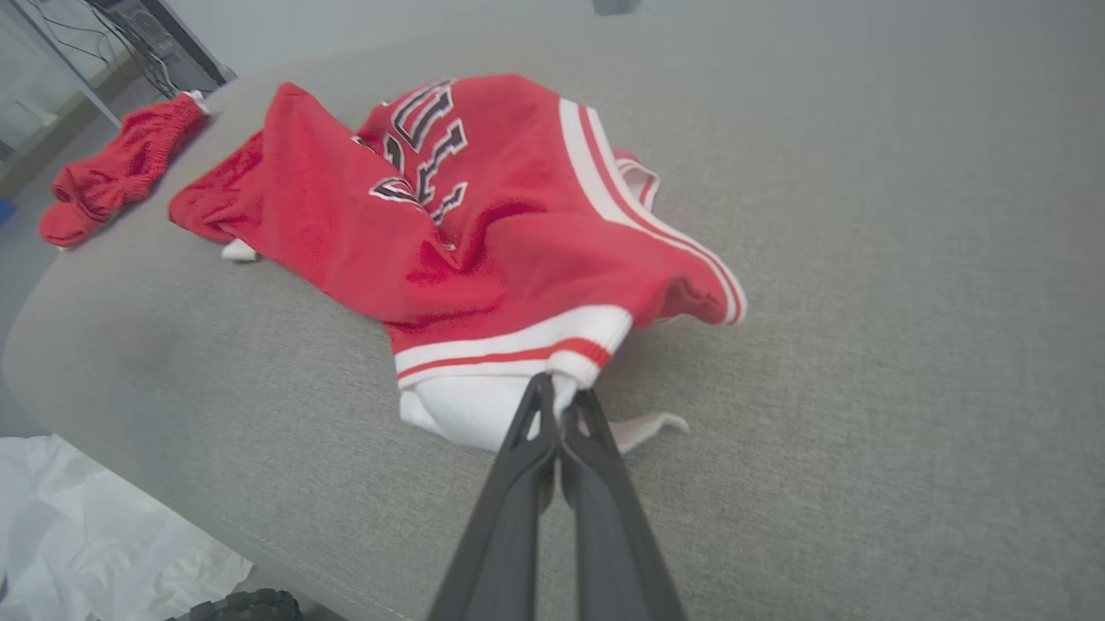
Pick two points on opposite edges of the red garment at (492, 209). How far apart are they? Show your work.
True size ≈ 13.0 cm
Opposite edges: (393, 346), (571, 102)
Size in pixels = sqrt((571 - 393)^2 + (346 - 102)^2) = 302 px
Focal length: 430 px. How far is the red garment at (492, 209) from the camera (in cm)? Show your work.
Distance = focal length * true size / size in pixels = 430 * 13.0 / 302 = 18.5 cm
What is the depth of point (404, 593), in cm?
17.4
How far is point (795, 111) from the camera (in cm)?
25.3
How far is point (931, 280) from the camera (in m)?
0.178
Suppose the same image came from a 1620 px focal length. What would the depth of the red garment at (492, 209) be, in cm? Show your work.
Distance = focal length * true size / size in pixels = 1620 * 13.0 / 302 = 69.7 cm
